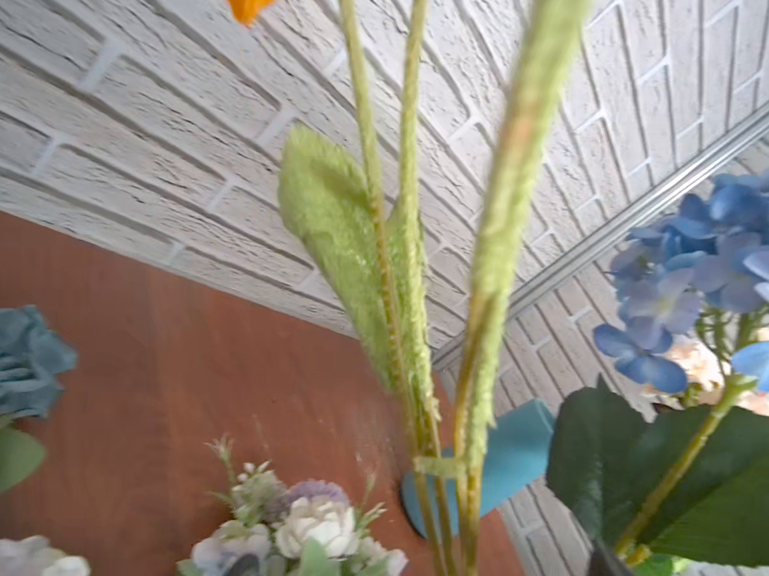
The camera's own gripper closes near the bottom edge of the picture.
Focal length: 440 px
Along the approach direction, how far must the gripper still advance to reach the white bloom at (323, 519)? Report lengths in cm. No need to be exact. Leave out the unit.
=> 16
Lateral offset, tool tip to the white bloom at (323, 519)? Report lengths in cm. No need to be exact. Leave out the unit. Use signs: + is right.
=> -7
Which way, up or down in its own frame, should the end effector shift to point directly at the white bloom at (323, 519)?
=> down
